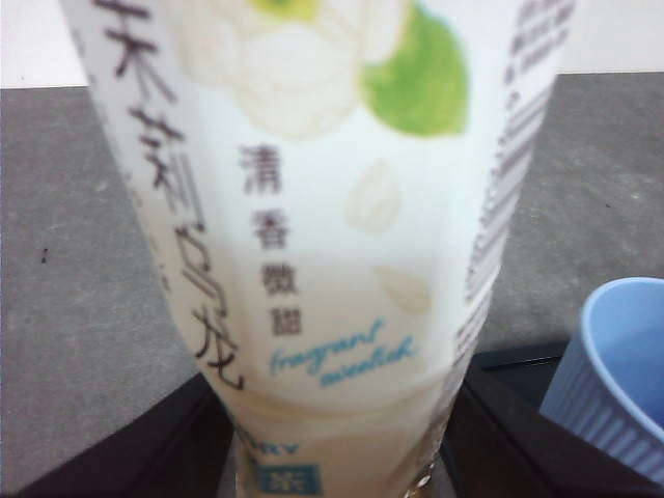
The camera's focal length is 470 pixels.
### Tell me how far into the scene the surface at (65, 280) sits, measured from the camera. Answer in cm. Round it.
30cm

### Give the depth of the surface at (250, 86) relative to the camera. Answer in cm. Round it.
4cm

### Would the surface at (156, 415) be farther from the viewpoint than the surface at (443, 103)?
yes

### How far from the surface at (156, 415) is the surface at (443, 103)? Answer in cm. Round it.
8cm

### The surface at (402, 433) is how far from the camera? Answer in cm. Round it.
8cm

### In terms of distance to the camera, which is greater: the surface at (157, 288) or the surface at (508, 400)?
the surface at (157, 288)

